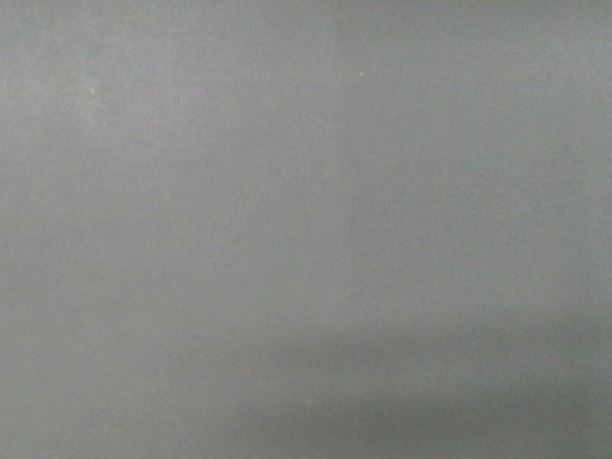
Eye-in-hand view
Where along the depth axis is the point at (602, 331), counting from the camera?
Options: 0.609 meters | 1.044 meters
0.609 meters
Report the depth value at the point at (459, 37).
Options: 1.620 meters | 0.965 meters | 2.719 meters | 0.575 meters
0.575 meters
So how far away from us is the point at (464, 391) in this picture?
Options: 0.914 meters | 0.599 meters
0.599 meters
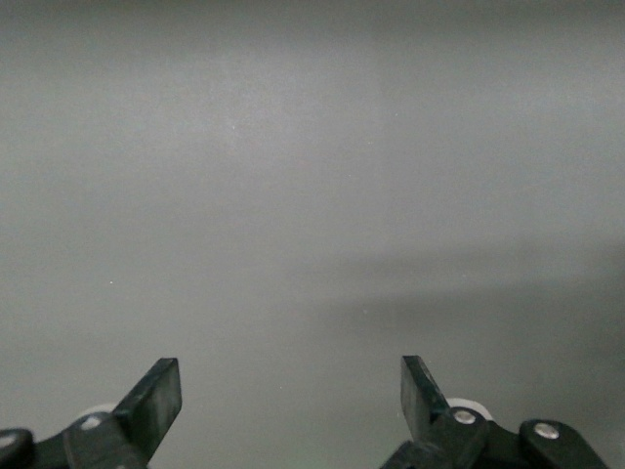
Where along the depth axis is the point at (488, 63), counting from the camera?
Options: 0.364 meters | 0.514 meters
0.514 meters
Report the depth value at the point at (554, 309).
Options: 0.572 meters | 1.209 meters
0.572 meters
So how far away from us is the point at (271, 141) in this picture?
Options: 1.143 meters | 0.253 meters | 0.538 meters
0.538 meters
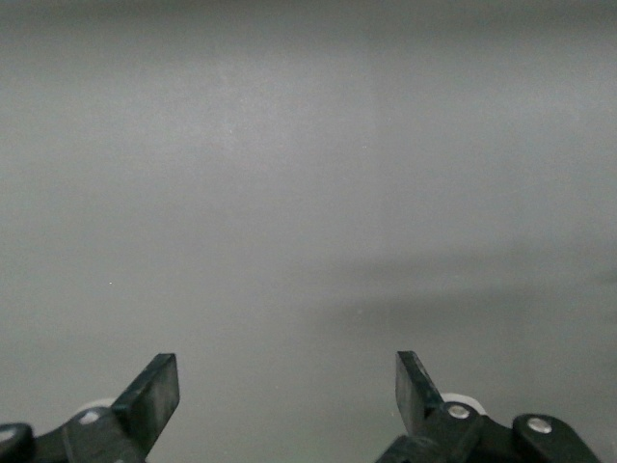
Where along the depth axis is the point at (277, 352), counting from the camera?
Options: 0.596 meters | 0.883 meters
0.596 meters
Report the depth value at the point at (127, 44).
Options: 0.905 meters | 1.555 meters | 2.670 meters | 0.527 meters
0.527 meters
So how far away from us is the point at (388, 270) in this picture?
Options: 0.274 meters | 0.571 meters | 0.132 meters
0.571 meters
